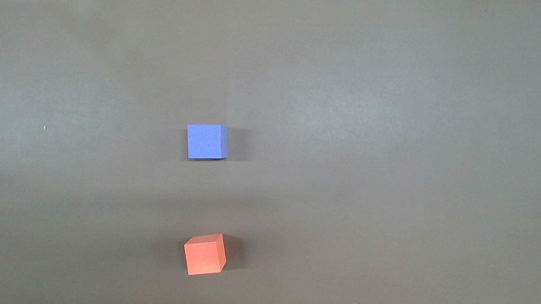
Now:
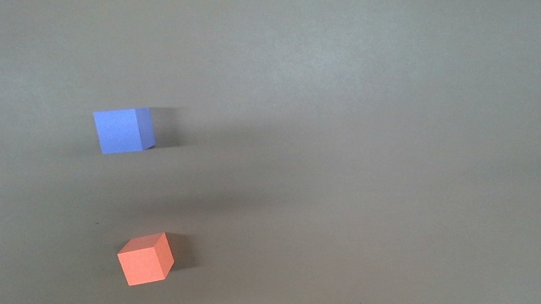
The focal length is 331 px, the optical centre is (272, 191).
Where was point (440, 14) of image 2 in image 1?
[468, 74]
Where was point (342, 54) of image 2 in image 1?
[387, 99]
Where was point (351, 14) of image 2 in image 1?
[396, 68]
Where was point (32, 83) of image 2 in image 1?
[139, 101]
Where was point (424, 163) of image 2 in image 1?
[452, 194]
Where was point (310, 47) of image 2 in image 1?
[361, 91]
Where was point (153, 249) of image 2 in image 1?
[215, 243]
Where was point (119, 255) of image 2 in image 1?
[185, 245]
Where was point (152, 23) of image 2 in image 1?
[239, 63]
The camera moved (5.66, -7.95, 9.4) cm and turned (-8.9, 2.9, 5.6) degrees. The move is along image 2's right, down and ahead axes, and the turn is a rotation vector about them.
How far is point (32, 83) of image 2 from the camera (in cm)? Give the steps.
Same point in image 1: (139, 101)
Lens distortion: small
Corrected for the turn = (139, 101) rotated by (8.9, -2.9, -5.6) degrees = (100, 56)
Shift in x = 100 - 32 = 68 px
Pixels from centre = 100 - 272 = -172 px
Depth = (focal length × move right - pixels from centre × move ahead) / shift = (331 × 5.66 - (-172) × 9.4) / 68 = (1873.46 - (-1616.8)) / 68 = 3490.26 / 68 = 51.3 cm
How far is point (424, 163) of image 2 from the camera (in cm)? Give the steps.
Same point in image 1: (452, 194)
Lens distortion: small
Corrected for the turn = (452, 194) rotated by (8.9, -2.9, -5.6) degrees = (430, 126)
Shift in y = 126 - 163 = -37 px
Pixels from centre = 126 - 191 = -65 px
Depth = (focal length × move down - pixels from centre × move ahead) / shift = (331 × (-7.95) - (-65) × 9.4) / (-37) = (-2631.45 - (-611)) / (-37) = -2020.45 / (-37) = 54.6 cm
